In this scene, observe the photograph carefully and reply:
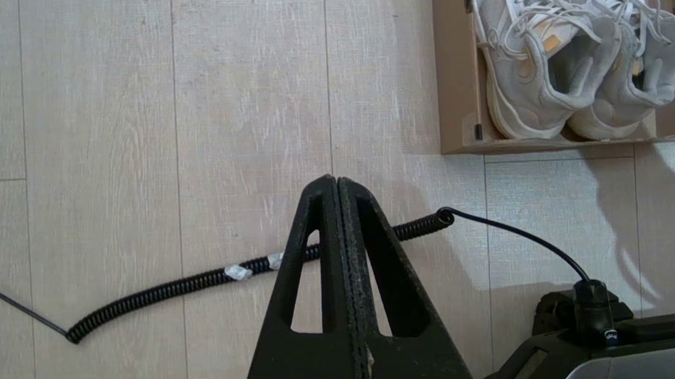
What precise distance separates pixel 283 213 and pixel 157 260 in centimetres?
18.3

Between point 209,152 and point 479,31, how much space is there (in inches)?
15.26

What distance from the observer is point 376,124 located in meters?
0.662

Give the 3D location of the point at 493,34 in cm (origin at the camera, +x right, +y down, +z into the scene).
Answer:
(19.5, -19.6, 62.5)

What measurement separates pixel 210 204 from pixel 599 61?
0.498 metres

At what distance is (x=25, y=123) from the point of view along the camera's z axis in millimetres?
609

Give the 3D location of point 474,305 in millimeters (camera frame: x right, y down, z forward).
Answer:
(186, 160, 657)

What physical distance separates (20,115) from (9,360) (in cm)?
33.6

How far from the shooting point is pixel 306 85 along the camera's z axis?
0.656m

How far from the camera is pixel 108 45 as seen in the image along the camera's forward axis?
0.629 m

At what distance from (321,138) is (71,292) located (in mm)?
402

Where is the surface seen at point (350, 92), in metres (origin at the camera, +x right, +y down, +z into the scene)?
(0.015, -0.134, 0.662)

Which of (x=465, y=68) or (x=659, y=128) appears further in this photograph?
(x=659, y=128)

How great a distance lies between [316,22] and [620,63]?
0.372 meters

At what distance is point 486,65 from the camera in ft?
2.122

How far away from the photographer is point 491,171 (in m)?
0.674

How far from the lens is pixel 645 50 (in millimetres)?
594

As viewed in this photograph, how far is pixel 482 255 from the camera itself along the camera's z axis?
26.13 inches

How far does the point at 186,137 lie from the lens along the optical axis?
63.3cm
